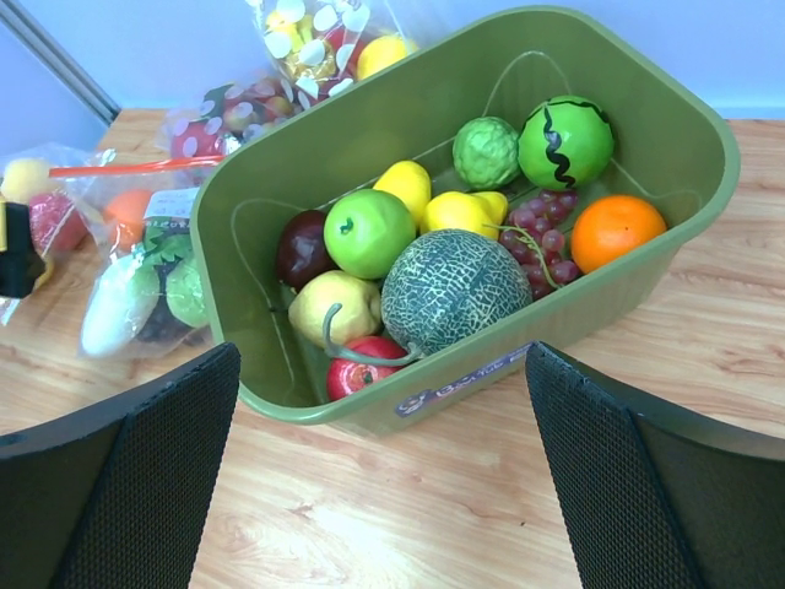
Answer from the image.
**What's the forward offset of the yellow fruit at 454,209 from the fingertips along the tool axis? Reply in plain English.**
In the gripper's forward direction, the gap from the tips to the yellow fruit at 454,209 measures 25.5 centimeters.

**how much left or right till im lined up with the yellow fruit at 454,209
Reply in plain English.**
I need to move sideways to line up with the yellow fruit at 454,209, and the move is 6.1 centimeters right.

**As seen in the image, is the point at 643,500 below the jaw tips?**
Yes.

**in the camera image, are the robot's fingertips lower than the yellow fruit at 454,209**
Yes.

